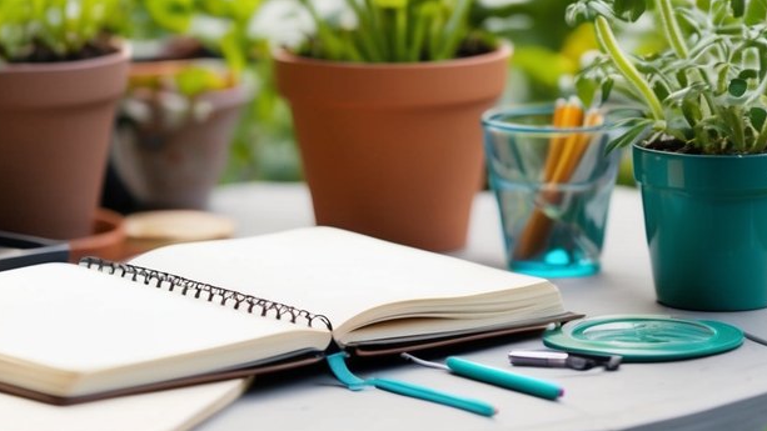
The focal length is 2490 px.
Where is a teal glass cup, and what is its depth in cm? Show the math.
Location: (549, 189)
Edge pixels: (529, 106), (571, 276)
Apparent size = √((571 - 529)² + (276 - 106)²) = 175 px
Physical size ≈ 9.7 cm
Distance = focal length · physical size / apparent size = 2490 · 9.7 / 175 = 138.0 cm
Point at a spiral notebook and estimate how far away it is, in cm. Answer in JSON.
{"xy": [189, 312], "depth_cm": 120.9}
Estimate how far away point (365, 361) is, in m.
1.228
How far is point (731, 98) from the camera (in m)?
1.267
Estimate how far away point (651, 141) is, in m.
1.313
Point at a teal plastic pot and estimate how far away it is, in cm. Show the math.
Location: (717, 224)
Edge pixels: (700, 310), (731, 156)
Apparent size = √((731 - 700)² + (310 - 156)²) = 157 px
Physical size ≈ 8.1 cm
Distance = focal length · physical size / apparent size = 2490 · 8.1 / 157 = 128.5 cm
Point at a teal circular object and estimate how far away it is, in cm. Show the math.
Location: (646, 337)
Edge pixels: (544, 336), (745, 337)
Apparent size = √((745 - 544)² + (337 - 336)²) = 201 px
Physical size ≈ 10.0 cm
Distance = focal length · physical size / apparent size = 2490 · 10.0 / 201 = 123.9 cm
